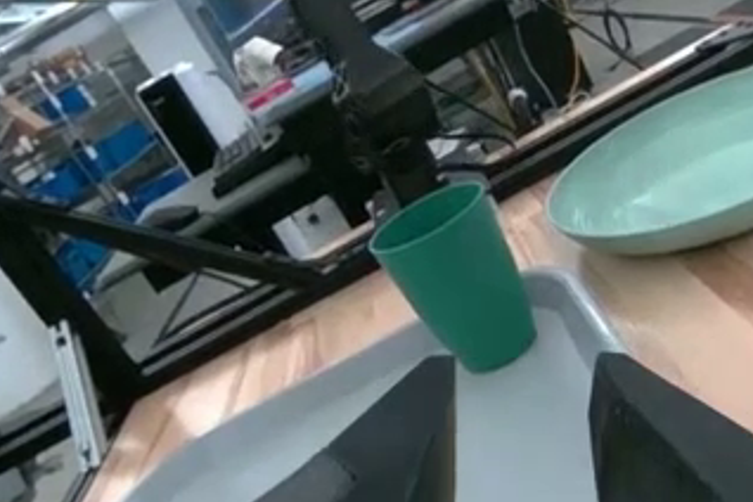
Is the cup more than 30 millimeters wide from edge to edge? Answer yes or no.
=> Yes
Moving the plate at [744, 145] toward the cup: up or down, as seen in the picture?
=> down
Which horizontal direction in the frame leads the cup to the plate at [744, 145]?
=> right
